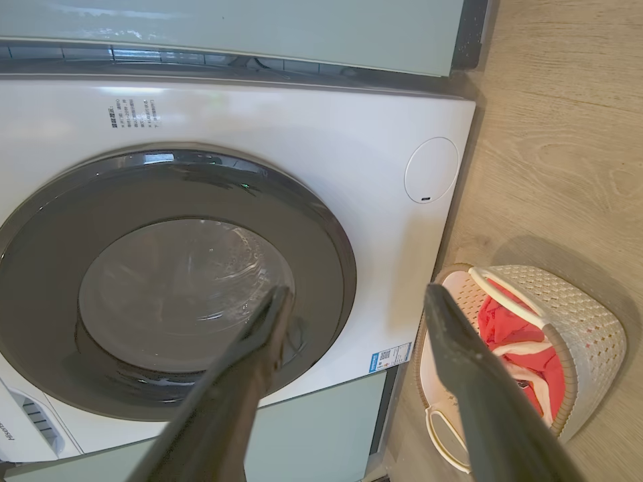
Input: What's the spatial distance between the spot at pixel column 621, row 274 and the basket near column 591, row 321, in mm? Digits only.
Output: 80
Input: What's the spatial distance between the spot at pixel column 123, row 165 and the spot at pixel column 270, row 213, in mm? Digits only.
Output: 174
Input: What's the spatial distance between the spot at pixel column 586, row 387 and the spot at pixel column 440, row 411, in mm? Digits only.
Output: 261
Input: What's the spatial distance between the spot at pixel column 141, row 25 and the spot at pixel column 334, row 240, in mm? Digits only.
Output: 346
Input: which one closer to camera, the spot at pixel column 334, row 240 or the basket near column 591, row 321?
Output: basket near column 591, row 321
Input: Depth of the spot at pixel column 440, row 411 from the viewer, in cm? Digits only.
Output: 52.2
